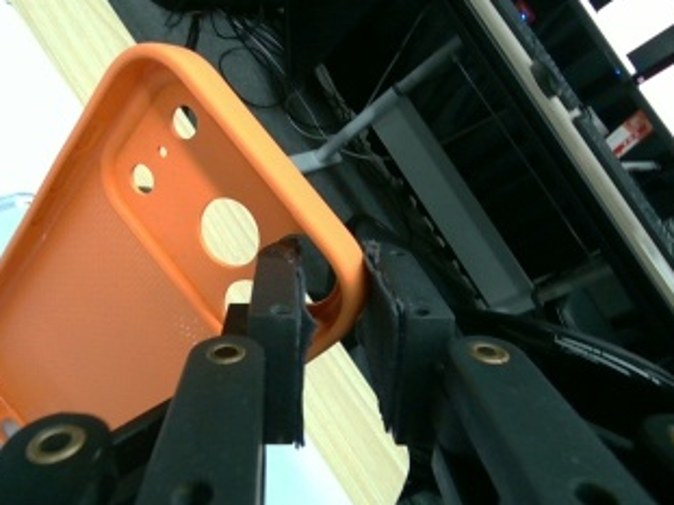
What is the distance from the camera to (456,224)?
152.8cm

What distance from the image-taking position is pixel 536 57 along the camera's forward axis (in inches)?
43.69

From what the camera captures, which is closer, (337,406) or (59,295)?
(59,295)

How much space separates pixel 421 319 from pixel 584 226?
86.3cm

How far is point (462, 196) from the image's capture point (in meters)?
1.497

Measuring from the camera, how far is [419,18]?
5.003 feet

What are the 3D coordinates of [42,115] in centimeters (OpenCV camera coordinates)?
(-15.9, -7.4, 23.8)

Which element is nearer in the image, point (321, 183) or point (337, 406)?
point (337, 406)

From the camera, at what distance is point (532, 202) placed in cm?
164.9

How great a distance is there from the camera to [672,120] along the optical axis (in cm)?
116.9

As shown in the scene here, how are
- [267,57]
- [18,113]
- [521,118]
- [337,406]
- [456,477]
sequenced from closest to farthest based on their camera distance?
[456,477] < [18,113] < [337,406] < [521,118] < [267,57]

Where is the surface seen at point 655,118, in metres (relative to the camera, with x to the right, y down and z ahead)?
(0.754, -0.320, 1.192)

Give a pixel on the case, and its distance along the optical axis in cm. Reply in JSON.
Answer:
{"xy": [146, 263], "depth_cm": 12.8}

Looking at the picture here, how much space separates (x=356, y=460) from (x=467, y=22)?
29.16 inches

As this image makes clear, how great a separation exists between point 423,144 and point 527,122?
690mm

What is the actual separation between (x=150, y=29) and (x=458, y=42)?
2.942 ft

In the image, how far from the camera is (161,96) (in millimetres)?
107

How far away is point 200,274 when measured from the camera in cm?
12.9
